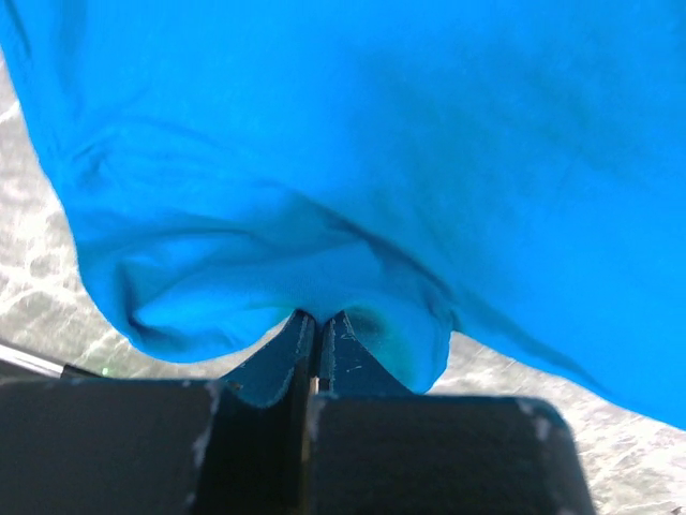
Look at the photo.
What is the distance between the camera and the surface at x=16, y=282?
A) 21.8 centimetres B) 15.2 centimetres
A

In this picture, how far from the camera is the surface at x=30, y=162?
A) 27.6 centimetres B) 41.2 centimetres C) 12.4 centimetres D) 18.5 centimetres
D

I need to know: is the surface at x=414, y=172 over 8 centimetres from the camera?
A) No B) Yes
B

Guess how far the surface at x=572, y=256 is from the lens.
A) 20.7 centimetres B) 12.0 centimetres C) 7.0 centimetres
A

